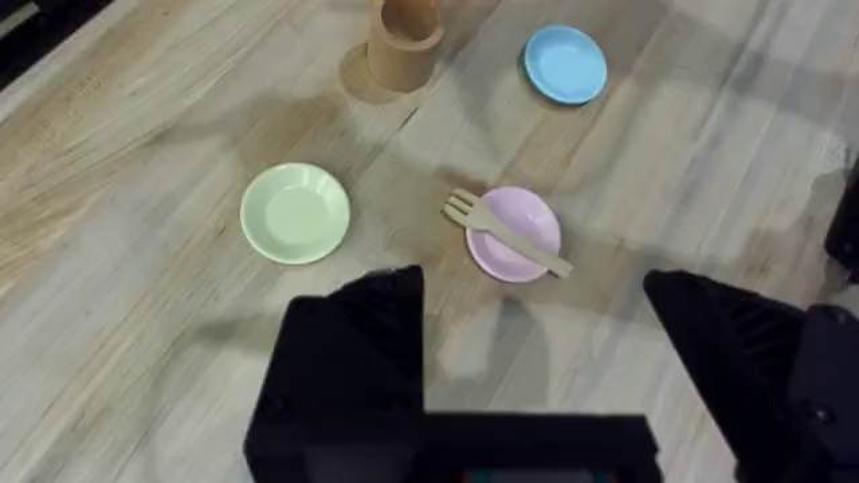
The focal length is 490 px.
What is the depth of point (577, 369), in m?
0.387
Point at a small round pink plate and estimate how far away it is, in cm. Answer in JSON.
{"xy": [524, 212], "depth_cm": 40.3}
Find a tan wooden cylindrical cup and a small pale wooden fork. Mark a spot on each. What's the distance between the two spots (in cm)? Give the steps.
Tan wooden cylindrical cup: pixel (404, 47), depth: about 36.1 cm
Small pale wooden fork: pixel (503, 234), depth: about 38.5 cm
Gap across the image: about 15.8 cm
Depth gap = 38.5 - 36.1 = 2.4 cm
Distance = sqrt(gap across the image^2 + depth gap^2) = sqrt(15.8^2 + 2.4^2) = 16.0 cm
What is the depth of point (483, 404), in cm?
36.8
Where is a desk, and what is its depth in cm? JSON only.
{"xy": [136, 337], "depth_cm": 33.6}
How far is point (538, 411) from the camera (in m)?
0.376
